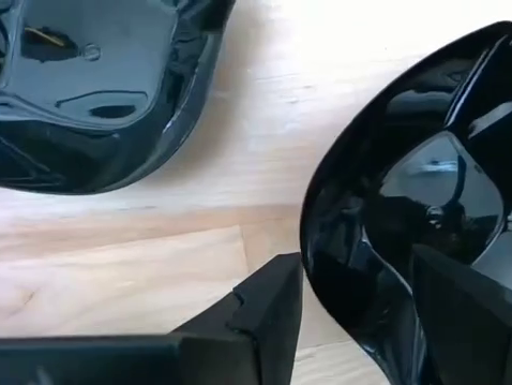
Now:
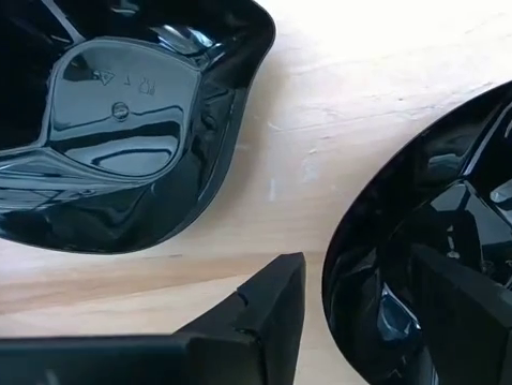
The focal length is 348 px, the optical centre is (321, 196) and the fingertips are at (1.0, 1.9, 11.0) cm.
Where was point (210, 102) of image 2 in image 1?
[181, 46]
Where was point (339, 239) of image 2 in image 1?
[315, 189]
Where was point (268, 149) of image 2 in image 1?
[246, 98]
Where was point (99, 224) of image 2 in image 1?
[62, 168]
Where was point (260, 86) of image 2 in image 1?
[239, 31]
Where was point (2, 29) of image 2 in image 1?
out of view
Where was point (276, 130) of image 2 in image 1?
[255, 78]
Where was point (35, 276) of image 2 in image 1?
[3, 225]
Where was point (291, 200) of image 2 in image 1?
[269, 150]
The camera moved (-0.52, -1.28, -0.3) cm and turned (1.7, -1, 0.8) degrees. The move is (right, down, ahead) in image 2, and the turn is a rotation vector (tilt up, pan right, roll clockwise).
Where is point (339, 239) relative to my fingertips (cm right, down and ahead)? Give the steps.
Same point in image 1: (315, 189)
Lens distortion: small
Corrected for the turn = (315, 189) rotated by (-1.7, 1, -0.8) degrees = (321, 199)
Disparity in y = 199 - 239 = -40 px
Pixels from centre = 199 - 196 = 3 px
Depth = (focal length * move down - pixels from centre * move ahead) / disparity = (348 * (-1.28) - 3 * (-0.3)) / (-40) = (-445.44 - (-0.9)) / (-40) = -444.54 / (-40) = 11.1 cm
Right of the camera = (x - centre x) * depth / focal length = (339 - 321) * 11.1 / 348 = 0.6 cm
Down from the camera = (y - centre y) * depth / focal length = (239 - 196) * 11.1 / 348 = 1.4 cm
Offset = (right, down, depth) - fingertips = (0.6, 1.4, 11.1) - (1.0, 1.9, 11.0) = (-0.4, -0.5, 0.1) cm
Between the fingers? yes
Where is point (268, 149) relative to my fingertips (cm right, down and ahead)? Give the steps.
Same point in image 1: (246, 98)
Lens distortion: small
Corrected for the turn = (246, 98) rotated by (-1.7, 1, -0.8) degrees = (252, 110)
Disparity in y = 110 - 149 = -39 px
Pixels from centre = 110 - 196 = -86 px
Depth = (focal length * move down - pixels from centre * move ahead) / disparity = (348 * (-1.28) - (-86) * (-0.3)) / (-39) = (-445.44 - 25.8) / (-39) = -471.24 / (-39) = 12.1 cm
Right of the camera = (x - centre x) * depth / focal length = (268 - 321) * 12.1 / 348 = -1.8 cm
Down from the camera = (y - centre y) * depth / focal length = (149 - 196) * 12.1 / 348 = -1.6 cm
Offset = (right, down, depth) - fingertips = (-1.8, -1.6, 12.1) - (1.0, 1.9, 11.0) = (-2.8, -3.5, 1.1) cm
Between the fingers? no
